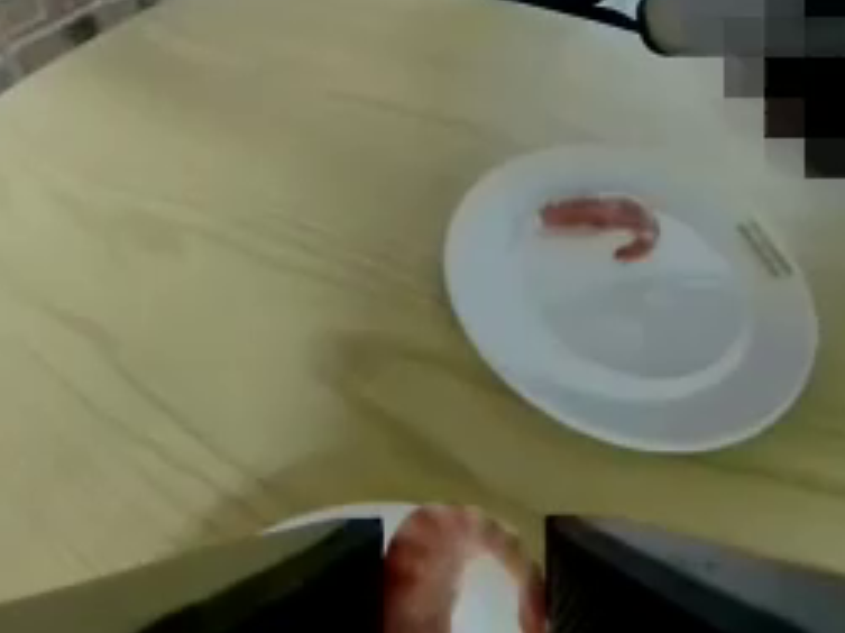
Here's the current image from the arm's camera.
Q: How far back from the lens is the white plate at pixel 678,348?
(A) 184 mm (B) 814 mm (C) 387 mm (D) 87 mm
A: (A) 184 mm
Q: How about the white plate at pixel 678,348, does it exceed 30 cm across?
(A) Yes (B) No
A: (B) No
